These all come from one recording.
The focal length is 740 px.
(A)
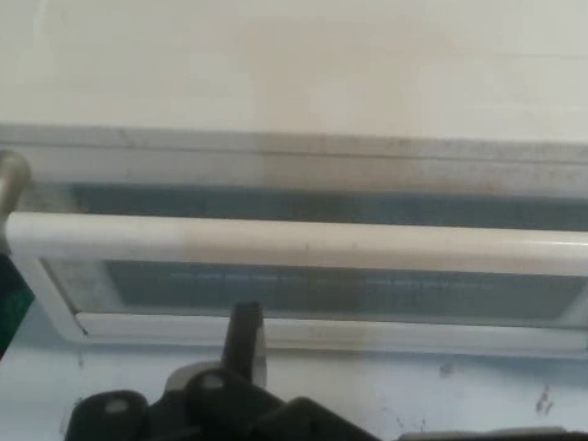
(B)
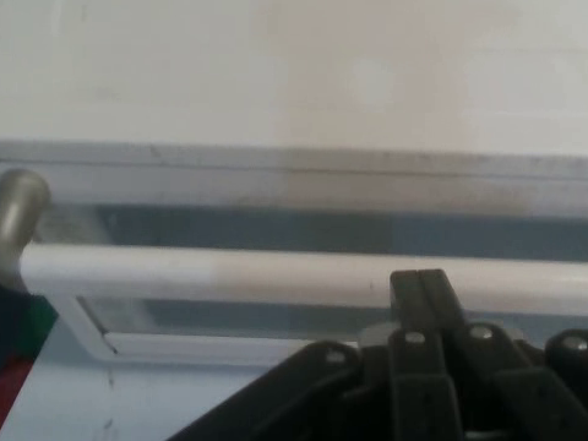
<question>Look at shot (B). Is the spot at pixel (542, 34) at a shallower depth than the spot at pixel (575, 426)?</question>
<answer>no</answer>
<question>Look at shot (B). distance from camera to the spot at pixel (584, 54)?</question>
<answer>32.3 centimetres</answer>
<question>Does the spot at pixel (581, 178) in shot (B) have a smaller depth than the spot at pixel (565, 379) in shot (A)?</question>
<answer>yes</answer>
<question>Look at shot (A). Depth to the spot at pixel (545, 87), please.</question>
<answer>37.2 centimetres</answer>
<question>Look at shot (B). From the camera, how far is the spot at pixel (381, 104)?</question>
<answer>31.2 centimetres</answer>
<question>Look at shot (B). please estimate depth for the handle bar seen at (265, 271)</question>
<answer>29.6 centimetres</answer>
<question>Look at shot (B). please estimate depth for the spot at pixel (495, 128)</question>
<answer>30.6 centimetres</answer>
